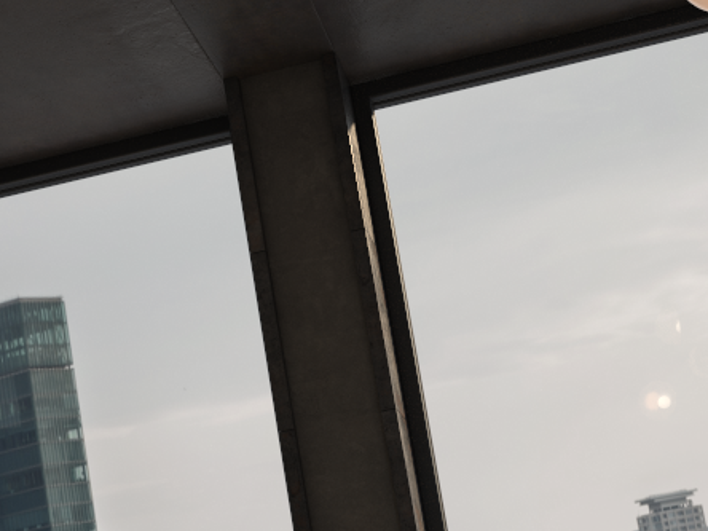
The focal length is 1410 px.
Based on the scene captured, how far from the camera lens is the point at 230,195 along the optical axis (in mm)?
5023

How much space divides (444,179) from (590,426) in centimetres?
99

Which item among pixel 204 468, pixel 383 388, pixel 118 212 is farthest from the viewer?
pixel 118 212

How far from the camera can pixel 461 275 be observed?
4.79m

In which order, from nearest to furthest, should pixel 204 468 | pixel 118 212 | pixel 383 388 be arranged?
pixel 383 388
pixel 204 468
pixel 118 212

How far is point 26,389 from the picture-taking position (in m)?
4.96

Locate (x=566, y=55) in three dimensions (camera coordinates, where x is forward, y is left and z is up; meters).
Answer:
(4.93, -0.72, 0.69)

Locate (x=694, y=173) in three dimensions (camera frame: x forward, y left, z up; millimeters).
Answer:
(4744, -1119, 296)

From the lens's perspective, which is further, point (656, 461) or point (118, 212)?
point (118, 212)

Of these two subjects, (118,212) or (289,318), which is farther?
(118,212)

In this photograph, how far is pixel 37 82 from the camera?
463 centimetres

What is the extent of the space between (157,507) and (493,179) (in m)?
1.59

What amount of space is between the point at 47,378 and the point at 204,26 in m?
1.36

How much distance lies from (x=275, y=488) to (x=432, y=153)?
4.13 ft

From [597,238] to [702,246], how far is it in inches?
13.4

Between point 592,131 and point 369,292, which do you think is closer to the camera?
point 369,292

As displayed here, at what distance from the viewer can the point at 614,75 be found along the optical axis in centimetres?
489

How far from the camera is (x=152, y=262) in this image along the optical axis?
5010mm

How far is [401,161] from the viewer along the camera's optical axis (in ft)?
16.2

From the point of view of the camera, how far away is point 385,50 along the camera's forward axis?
4820 millimetres

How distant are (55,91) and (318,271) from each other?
1.03m

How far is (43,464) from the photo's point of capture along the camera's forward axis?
487cm

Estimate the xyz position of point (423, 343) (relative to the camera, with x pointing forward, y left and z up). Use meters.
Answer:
(4.75, -0.23, -0.26)
